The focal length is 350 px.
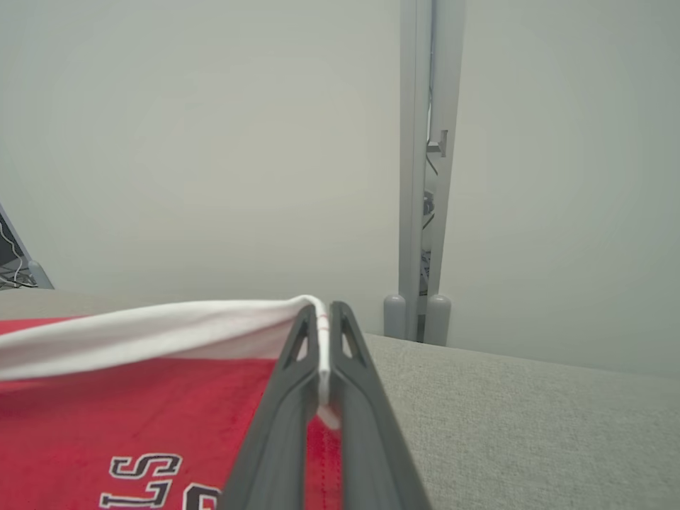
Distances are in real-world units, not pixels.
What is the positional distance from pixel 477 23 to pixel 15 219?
1061 millimetres

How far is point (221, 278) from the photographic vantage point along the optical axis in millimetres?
705

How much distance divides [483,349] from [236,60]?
606mm

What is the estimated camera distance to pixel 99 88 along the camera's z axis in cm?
58.8

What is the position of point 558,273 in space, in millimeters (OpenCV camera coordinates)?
(314, 28, 517)

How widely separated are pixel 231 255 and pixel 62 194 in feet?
1.383

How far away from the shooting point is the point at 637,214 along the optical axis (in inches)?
17.86

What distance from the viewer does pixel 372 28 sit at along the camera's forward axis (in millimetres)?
446

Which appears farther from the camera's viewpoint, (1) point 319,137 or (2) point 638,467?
(1) point 319,137

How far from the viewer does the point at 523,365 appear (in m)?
0.295

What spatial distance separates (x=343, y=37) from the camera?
18.07 inches

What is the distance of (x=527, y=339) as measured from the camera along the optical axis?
0.581 metres

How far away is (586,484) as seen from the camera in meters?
0.191

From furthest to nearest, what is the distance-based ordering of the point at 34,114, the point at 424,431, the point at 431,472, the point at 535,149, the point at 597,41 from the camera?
the point at 34,114
the point at 535,149
the point at 597,41
the point at 424,431
the point at 431,472

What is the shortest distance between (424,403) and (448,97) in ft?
1.251

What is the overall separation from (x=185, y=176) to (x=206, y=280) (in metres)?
0.220

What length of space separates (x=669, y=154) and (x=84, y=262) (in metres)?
1.089

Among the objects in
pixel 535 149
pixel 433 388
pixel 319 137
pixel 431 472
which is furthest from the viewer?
pixel 319 137

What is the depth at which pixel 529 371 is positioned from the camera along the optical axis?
0.935 feet

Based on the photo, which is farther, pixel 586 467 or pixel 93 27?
pixel 93 27

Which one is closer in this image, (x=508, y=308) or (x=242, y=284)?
(x=508, y=308)

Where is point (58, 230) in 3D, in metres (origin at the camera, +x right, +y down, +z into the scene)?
(-0.673, -0.060, 0.791)

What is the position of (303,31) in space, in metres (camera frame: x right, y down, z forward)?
(-0.048, -0.288, 0.468)
